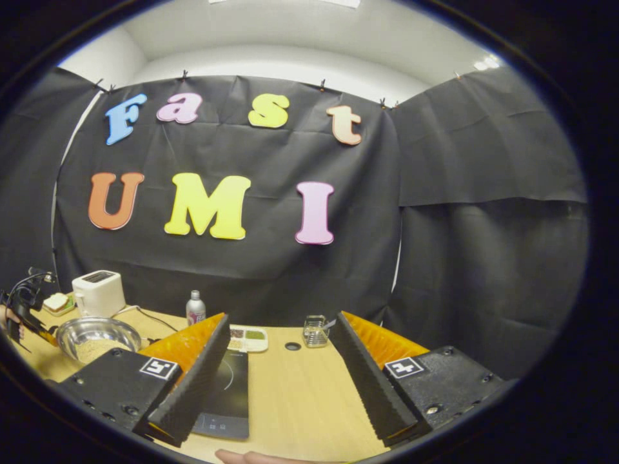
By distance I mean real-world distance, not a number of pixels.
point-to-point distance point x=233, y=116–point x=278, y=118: 23 centimetres
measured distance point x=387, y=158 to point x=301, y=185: 53 centimetres
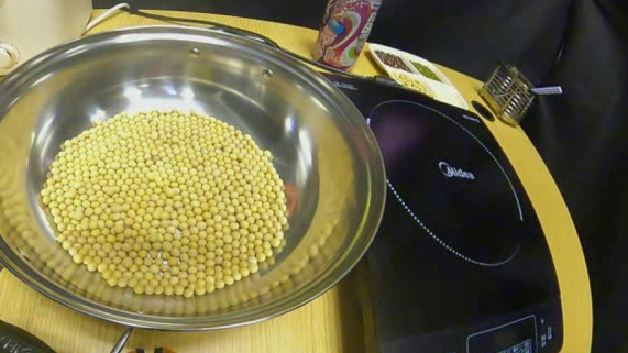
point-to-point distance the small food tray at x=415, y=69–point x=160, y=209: 48 centimetres
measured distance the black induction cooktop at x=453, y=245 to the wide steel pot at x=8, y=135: 32 centimetres
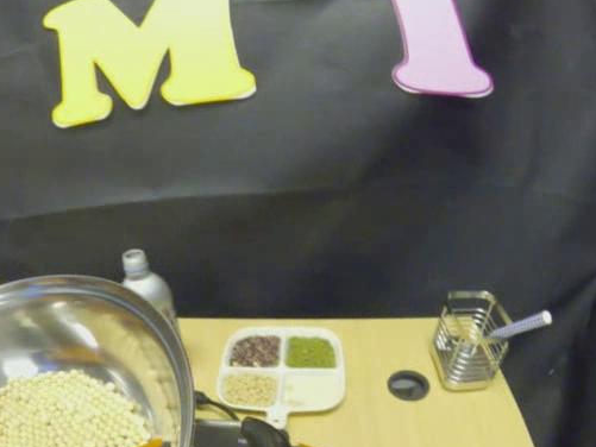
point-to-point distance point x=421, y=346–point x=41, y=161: 75 centimetres
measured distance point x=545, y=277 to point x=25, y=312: 85 centimetres
